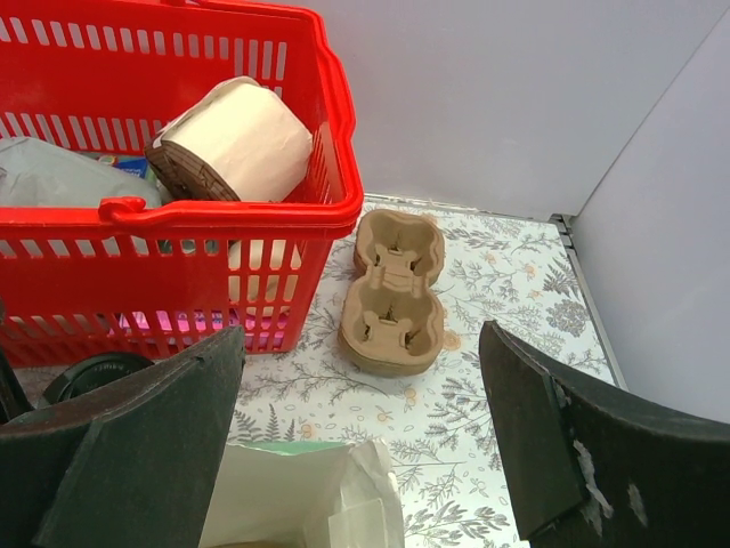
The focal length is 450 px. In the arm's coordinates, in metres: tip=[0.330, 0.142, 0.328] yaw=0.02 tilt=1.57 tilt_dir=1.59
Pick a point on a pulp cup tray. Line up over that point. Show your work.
Pulp cup tray: at (394, 291)
Going straight down, the gripper lands at: (310, 529)
Offset right in the picture ≈ 0.070 m
Offset up in the picture ≈ 0.224 m
Picture right, in the arm's axes = (cos(yaw), sin(yaw)) = (cos(0.02), sin(0.02)) = (1.000, 0.020)
Picture up, in the arm's axes = (-sin(yaw), cos(yaw)) = (-0.020, 1.000)
Move = offset right × picture right + offset up × picture up = 0.070 × (1.000, 0.020) + 0.224 × (-0.020, 1.000) = (0.066, 0.225) m
Goal = tip + move = (0.330, 0.142) + (0.066, 0.225) = (0.396, 0.367) m
Distance to move = √(0.066² + 0.225²) = 0.234 m
Lined up before moving (within 0.02 m)? 0.234 ≥ 0.02, so no
